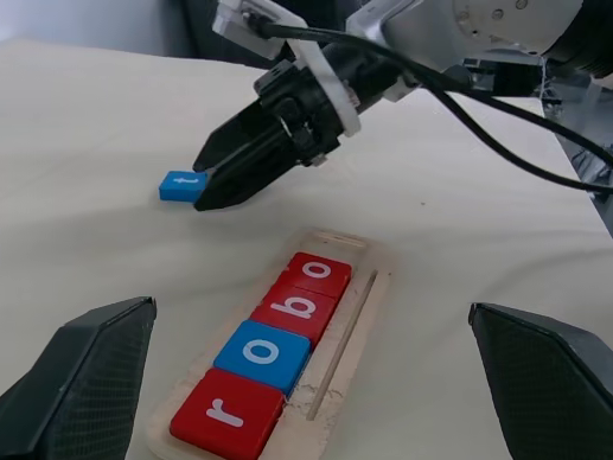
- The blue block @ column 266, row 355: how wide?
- 0.031 m
